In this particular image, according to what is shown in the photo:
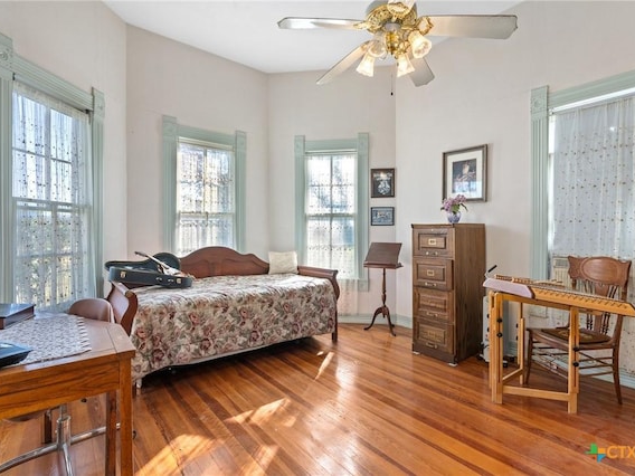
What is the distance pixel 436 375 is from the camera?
280cm

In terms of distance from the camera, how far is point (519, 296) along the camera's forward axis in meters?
2.32

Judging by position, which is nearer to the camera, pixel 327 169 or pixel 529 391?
pixel 529 391

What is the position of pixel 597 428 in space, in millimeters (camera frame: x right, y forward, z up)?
(1715, 2015, -1167)

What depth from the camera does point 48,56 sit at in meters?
2.59

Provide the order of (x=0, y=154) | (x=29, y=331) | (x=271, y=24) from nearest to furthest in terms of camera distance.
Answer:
(x=29, y=331) < (x=0, y=154) < (x=271, y=24)

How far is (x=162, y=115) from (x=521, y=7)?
150 inches

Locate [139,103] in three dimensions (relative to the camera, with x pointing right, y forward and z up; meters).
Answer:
(-1.93, 3.67, 1.46)

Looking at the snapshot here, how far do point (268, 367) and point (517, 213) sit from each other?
2.74 meters

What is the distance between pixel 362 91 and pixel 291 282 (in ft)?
8.84

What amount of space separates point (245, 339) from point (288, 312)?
51 cm

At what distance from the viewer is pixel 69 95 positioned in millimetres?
2793

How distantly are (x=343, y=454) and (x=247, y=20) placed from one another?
388cm

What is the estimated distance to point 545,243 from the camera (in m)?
2.97

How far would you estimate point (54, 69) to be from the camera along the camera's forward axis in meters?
2.65

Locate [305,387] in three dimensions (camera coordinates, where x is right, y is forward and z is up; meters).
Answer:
(-0.09, 2.63, -1.17)

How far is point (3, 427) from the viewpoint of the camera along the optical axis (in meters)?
2.07

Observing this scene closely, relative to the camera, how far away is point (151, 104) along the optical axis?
148 inches

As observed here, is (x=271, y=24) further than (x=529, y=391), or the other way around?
(x=271, y=24)

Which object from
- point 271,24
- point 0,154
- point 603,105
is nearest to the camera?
point 0,154

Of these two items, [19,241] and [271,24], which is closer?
[19,241]

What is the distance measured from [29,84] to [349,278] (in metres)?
3.63

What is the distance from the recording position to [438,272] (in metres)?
3.13
